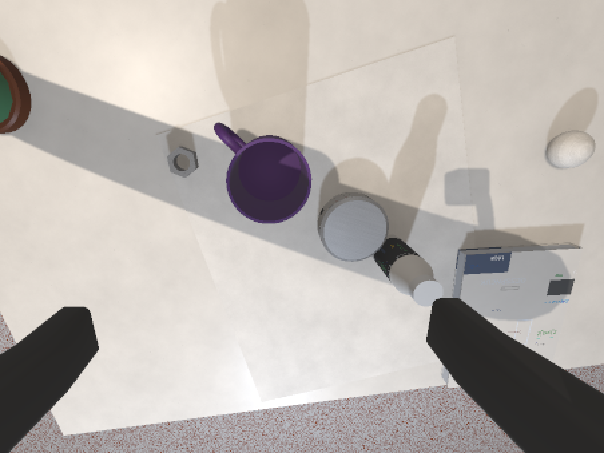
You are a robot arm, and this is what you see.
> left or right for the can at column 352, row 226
Relative to the gripper, the can at column 352, row 226 is on the right.
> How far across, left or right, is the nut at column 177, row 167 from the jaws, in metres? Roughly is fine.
The sideways correction needed to align the end effector with the nut at column 177, row 167 is 0.11 metres left.
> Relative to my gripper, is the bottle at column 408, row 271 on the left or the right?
Compared with the jaws, the bottle at column 408, row 271 is off to the right.
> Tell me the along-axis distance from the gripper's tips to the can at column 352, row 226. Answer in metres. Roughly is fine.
The can at column 352, row 226 lies ahead of the gripper tips, along the gripper axis, by 0.30 metres.
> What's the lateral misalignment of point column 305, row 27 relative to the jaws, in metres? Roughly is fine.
Measured sideways from the fingers, the position of point column 305, row 27 is 0.05 metres right.
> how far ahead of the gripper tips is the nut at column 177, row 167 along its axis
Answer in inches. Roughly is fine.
The nut at column 177, row 167 lies ahead of the gripper tips, along the gripper axis, by 13 inches.
